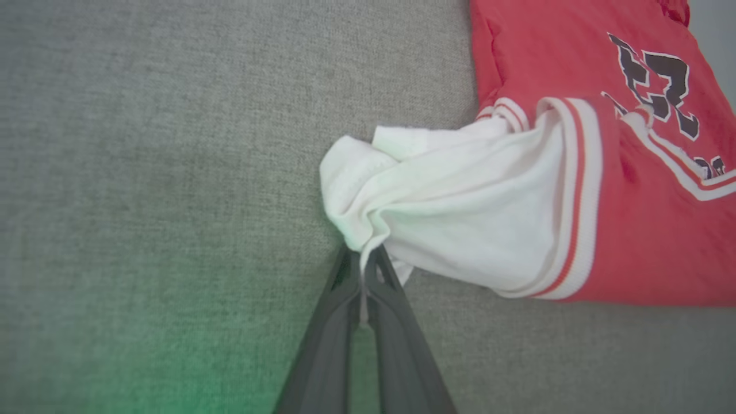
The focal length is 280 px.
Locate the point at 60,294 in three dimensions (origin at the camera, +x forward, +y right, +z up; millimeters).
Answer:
(69, -80, -25)

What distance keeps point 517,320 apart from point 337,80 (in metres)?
0.117

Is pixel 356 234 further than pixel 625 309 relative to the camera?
No

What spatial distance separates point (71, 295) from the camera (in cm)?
7.0

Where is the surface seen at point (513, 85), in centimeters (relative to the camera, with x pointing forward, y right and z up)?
(11.6, 6.1, 4.6)

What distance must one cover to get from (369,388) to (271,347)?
0.033 meters

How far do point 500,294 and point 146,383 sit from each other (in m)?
0.109

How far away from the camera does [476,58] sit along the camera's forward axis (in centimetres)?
13.8

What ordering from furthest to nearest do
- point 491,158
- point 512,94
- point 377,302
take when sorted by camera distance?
point 512,94, point 491,158, point 377,302

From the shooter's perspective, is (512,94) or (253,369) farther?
(512,94)

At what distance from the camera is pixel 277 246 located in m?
0.088

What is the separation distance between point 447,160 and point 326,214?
4.3 cm

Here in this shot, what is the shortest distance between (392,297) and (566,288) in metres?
0.060

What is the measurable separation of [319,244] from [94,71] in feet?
0.300

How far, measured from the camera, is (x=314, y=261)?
0.294 feet

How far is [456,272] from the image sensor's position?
9.2 cm

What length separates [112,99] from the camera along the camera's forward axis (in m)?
0.086

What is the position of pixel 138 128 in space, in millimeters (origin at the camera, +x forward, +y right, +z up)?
(85, -70, 21)

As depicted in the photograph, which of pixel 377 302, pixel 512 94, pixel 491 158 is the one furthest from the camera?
pixel 512 94

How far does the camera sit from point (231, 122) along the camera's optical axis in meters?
0.094

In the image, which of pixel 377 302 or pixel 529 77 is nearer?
pixel 377 302

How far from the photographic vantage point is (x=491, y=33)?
0.457 ft

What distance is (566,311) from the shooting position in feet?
0.381
